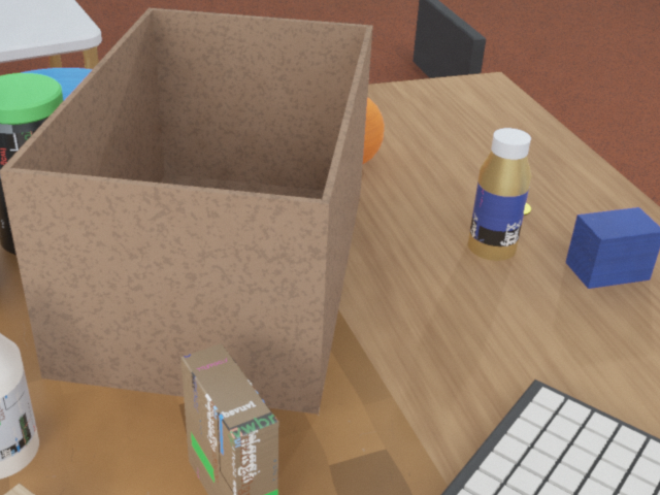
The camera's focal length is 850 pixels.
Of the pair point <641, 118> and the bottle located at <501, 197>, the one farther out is point <641, 118>.
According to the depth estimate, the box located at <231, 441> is 450 mm from the camera.
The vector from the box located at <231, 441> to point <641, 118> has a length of 2324 mm.
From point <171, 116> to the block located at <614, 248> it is 416 mm.
